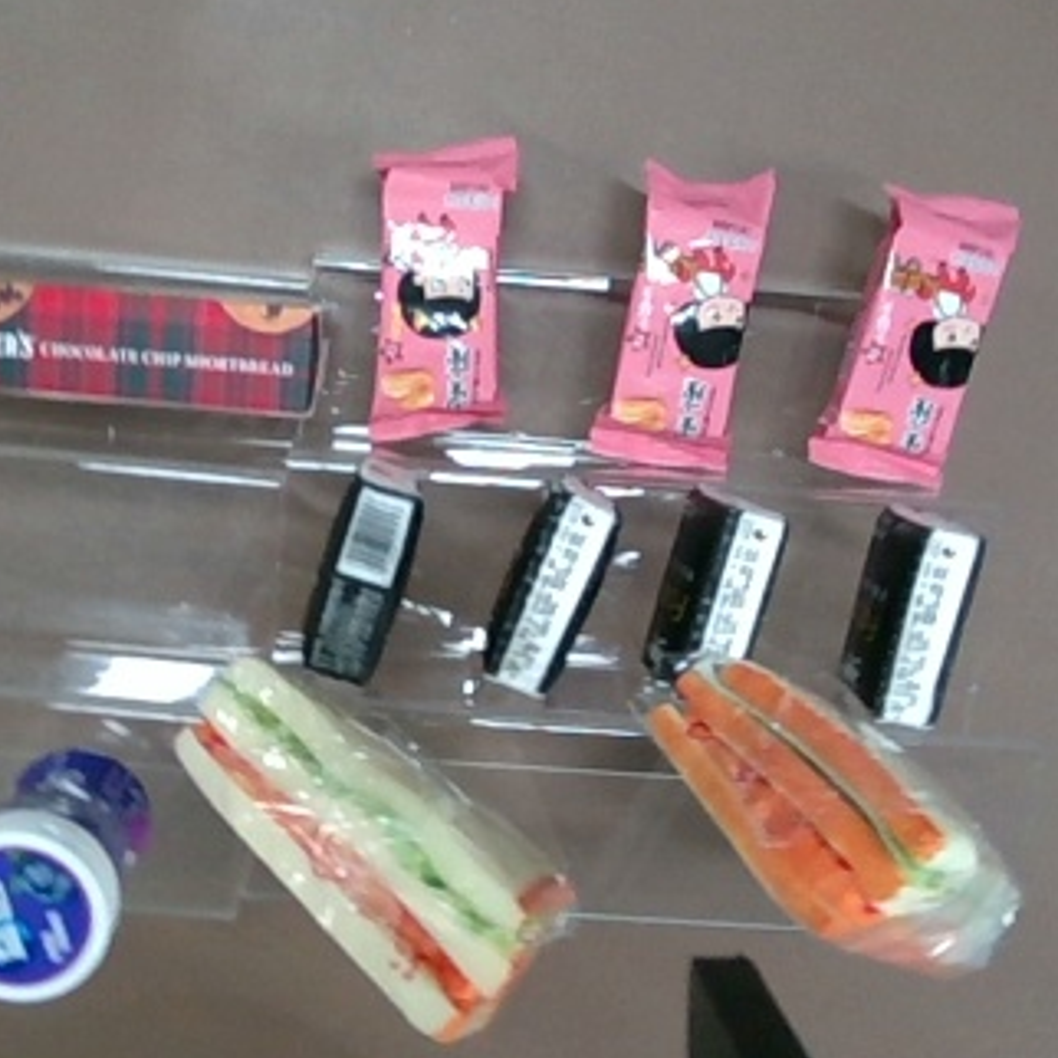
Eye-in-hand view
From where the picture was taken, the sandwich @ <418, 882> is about 0.37 meters away.
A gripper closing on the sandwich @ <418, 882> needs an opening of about 0.06 meters.
